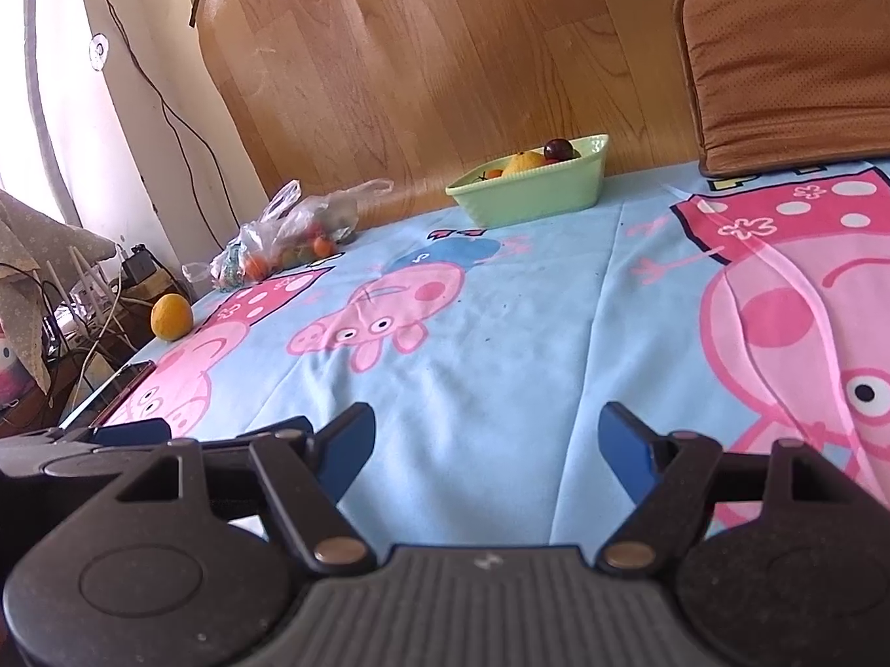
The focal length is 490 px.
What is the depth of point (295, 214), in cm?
63.2
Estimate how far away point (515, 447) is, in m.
0.205
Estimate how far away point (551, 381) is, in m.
0.236
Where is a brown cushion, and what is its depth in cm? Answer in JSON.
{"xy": [811, 60], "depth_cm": 41.2}
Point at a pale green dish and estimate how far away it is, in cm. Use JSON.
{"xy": [563, 187], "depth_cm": 44.6}
